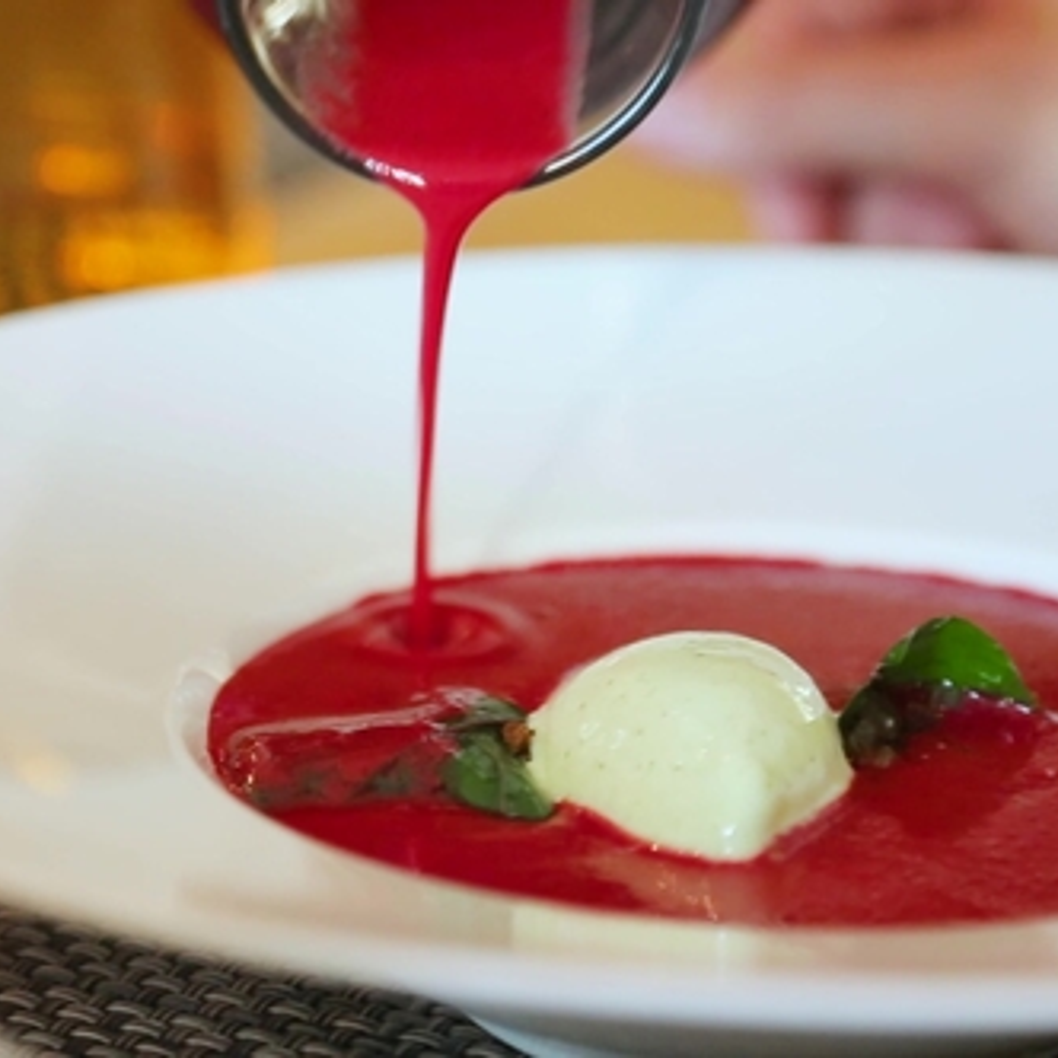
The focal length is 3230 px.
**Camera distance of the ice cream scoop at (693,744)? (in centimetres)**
43 centimetres.

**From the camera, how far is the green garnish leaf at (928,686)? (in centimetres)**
45 centimetres.

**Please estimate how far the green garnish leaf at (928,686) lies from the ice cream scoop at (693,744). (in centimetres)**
4 centimetres.

